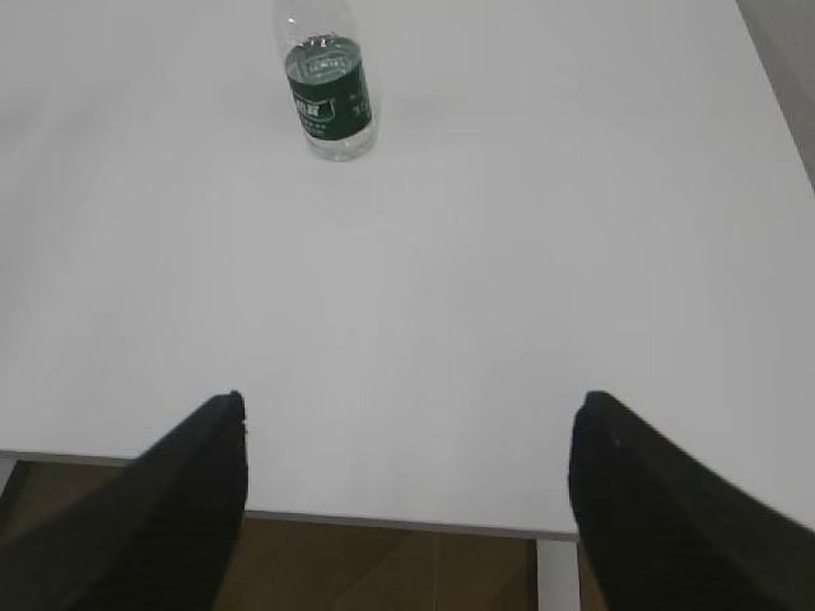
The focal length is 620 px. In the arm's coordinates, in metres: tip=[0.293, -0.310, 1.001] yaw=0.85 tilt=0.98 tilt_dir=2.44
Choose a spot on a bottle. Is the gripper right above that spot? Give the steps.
Bottle: at (329, 89)
Spot straight below the gripper: (410, 573)
Gap right in the picture ≈ -0.055 m
Gap up in the picture ≈ 0.323 m
Picture right, in the arm's axes = (cos(yaw), sin(yaw)) = (cos(0.85), sin(0.85)) = (0.660, 0.751)
Picture up, in the arm's axes = (-sin(yaw), cos(yaw)) = (-0.751, 0.660)
Move = gap right * picture right + gap up * picture up = -0.055 * (0.660, 0.751) + 0.323 * (-0.751, 0.660) = (-0.279, 0.172) m
New position = tip + move = (0.293, -0.310) + (-0.279, 0.172) = (0.014, -0.138) m
Distance to move = sqrt((-0.279)^2 + 0.172^2) = 0.328 m
Lined up (within 0.02 m)? 0.328 >= 0.02, so no
